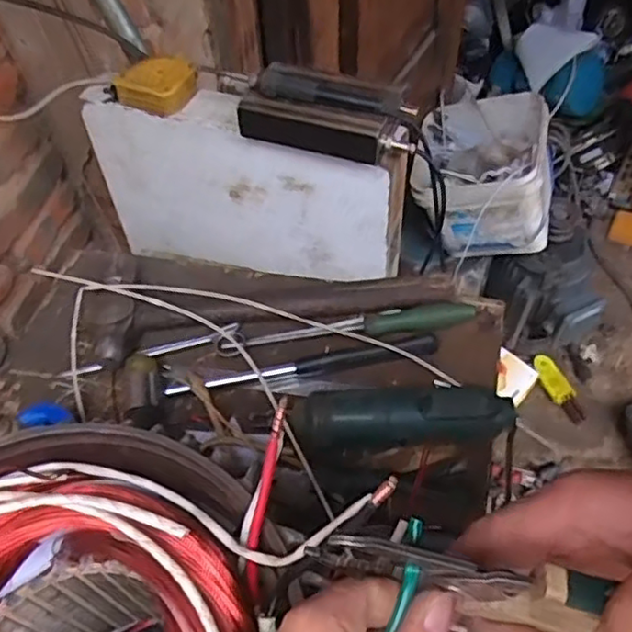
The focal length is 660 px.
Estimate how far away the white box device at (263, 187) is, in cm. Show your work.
Opposite edges: (82, 122), (407, 166)
Real size across the line of sight ≈ 37.4 cm
Size in pixels = √((407 - 82)² + (166 - 122)²) = 328 px
Depth = focal length · real size / size in pixels = 660 · 37.4 / 328 = 75.3 cm
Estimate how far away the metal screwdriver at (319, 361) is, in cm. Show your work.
Opposite edges: (164, 394), (438, 342)
Real size across the line of sight ≈ 26.0 cm
Size in pixels = √((438 - 164)² + (394 - 342)²) = 279 px
Depth = focal length · real size / size in pixels = 660 · 26.0 / 279 = 61.5 cm
